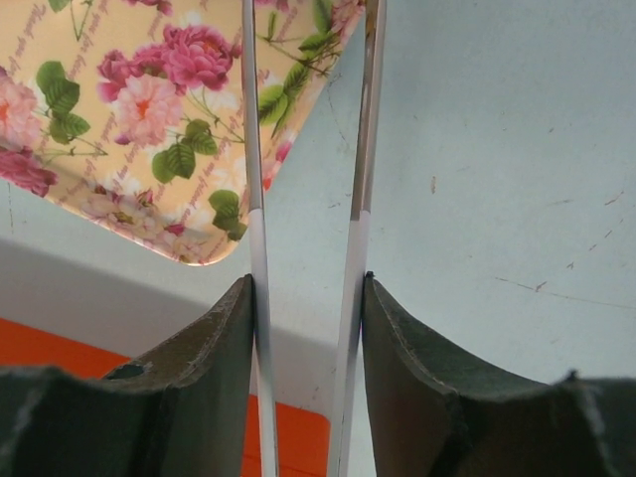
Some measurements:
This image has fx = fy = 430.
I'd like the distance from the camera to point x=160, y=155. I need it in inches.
8.2 in.
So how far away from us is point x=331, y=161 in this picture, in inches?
8.6 in.
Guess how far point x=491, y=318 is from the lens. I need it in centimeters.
24.7 cm.
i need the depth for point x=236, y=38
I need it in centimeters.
19.8 cm.
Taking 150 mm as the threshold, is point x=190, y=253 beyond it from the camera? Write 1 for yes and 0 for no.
1
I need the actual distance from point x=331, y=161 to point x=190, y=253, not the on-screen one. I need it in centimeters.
8.5 cm.
